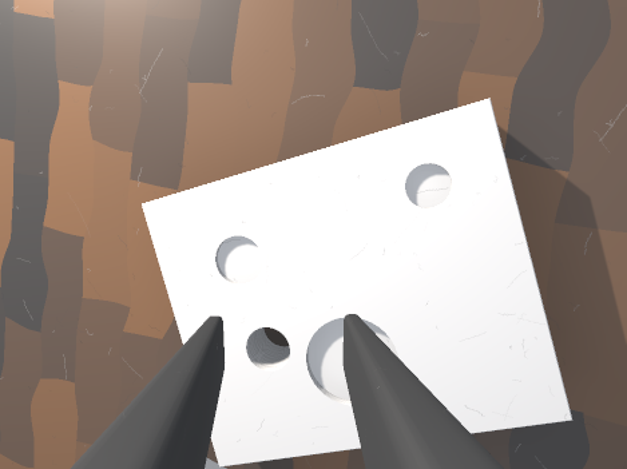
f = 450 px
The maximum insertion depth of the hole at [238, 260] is 3 millimetres.
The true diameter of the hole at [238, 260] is 25 millimetres.
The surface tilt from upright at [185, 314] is 90 degrees.
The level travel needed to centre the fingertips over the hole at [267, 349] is 51 millimetres.
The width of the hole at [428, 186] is 20 millimetres.
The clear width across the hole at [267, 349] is 23 millimetres.
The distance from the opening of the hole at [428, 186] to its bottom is 4 millimetres.
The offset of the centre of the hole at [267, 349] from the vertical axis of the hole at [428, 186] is 112 millimetres.
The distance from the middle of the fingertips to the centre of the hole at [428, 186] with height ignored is 62 millimetres.
